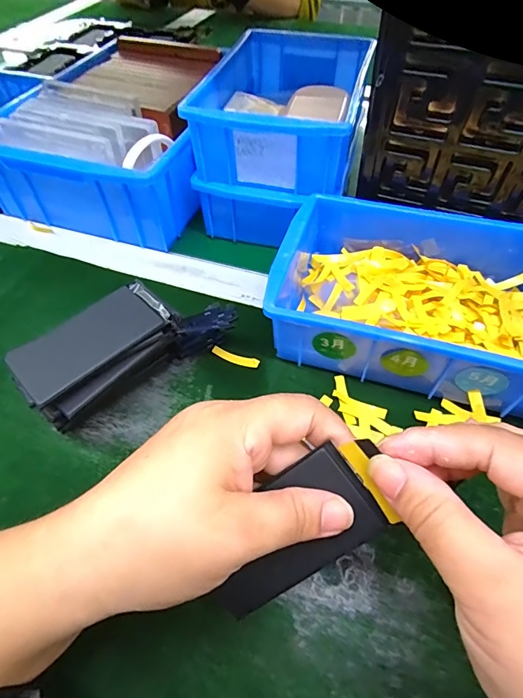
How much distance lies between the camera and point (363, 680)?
0.637ft

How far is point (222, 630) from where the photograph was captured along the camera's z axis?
0.207 meters

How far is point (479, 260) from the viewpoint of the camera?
12.81 inches

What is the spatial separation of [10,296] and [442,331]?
35.2 cm

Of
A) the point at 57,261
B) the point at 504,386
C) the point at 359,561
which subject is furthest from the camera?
the point at 57,261

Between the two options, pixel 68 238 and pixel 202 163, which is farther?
pixel 68 238

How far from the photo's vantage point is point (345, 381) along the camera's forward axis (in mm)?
293

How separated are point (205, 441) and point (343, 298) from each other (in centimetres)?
21.0

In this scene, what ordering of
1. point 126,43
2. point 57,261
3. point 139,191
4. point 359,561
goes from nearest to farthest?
point 359,561
point 139,191
point 57,261
point 126,43

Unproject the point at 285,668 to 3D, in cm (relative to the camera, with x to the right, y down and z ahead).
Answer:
(1.2, 15.5, 19.6)

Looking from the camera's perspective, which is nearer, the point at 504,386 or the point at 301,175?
the point at 504,386

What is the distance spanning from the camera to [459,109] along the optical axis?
25.5cm

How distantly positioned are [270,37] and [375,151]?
226mm

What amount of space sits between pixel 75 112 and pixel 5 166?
8.9cm

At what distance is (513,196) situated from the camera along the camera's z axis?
0.287 m

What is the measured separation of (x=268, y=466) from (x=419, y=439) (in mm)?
62

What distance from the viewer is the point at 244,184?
34.5 cm

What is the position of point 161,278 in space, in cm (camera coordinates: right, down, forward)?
(-9.1, -6.4, 36.7)

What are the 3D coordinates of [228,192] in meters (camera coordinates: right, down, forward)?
(-0.029, -0.136, 0.352)

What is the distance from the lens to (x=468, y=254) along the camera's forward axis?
12.73 inches

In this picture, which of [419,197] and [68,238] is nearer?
[419,197]

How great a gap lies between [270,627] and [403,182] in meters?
0.305

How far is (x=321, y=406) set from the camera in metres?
0.168
